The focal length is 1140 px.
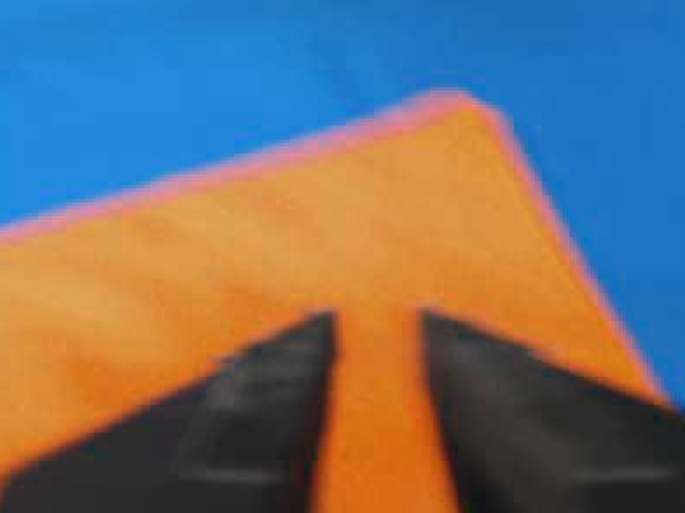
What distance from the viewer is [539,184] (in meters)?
0.458

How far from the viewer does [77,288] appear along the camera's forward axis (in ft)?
1.427

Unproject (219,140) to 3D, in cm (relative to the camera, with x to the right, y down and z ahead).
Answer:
(-5.3, -5.0, 48.8)

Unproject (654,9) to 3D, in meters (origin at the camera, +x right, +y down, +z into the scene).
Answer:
(0.141, -0.112, 0.520)

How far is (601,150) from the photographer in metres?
0.472

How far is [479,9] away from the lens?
0.529 meters

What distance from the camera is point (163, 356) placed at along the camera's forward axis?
1.350 ft

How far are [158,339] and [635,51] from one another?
0.246 m

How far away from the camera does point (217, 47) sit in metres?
0.527

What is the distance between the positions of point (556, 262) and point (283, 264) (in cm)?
10.4

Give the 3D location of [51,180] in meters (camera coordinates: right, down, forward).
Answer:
(-0.124, -0.032, 0.482)

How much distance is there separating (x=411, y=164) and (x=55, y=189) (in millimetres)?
150

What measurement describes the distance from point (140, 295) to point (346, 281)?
0.079 meters

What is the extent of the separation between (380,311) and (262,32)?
17.4 cm

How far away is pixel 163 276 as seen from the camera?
1.432 feet

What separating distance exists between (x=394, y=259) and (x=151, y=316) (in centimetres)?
9.5

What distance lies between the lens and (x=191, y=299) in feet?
1.407

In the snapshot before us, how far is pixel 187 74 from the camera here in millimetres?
517
